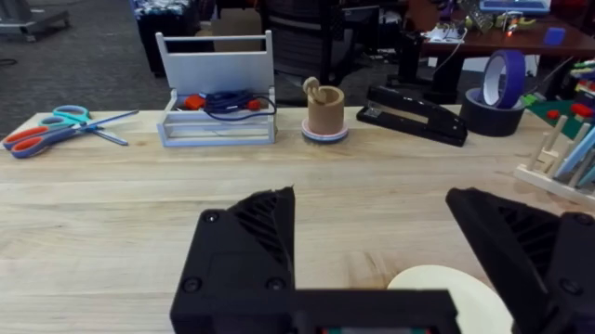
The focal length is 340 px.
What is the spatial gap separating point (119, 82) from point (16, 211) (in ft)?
9.901

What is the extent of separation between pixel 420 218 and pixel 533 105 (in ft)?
1.373

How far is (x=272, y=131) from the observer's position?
0.543 meters

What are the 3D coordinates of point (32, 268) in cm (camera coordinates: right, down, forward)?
(-28.1, 10.5, 36.2)

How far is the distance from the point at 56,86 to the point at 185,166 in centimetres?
325.3

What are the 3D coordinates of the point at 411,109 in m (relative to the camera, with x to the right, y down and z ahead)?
(0.194, -0.102, 0.562)

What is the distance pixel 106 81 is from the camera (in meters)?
3.084

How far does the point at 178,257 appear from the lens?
0.371 meters

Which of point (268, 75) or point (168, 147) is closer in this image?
point (168, 147)

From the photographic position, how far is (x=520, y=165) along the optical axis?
479 mm

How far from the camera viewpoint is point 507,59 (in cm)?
51.3

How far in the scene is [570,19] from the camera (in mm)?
1631

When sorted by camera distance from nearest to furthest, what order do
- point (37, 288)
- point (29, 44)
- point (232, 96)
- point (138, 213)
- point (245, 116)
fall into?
point (37, 288) → point (138, 213) → point (245, 116) → point (232, 96) → point (29, 44)

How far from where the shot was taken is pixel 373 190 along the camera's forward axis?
1.503ft

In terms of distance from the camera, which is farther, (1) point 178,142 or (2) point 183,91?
(2) point 183,91

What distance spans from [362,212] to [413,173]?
0.116 metres

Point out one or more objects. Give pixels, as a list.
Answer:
- plate (445, 284)

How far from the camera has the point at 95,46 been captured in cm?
393.8
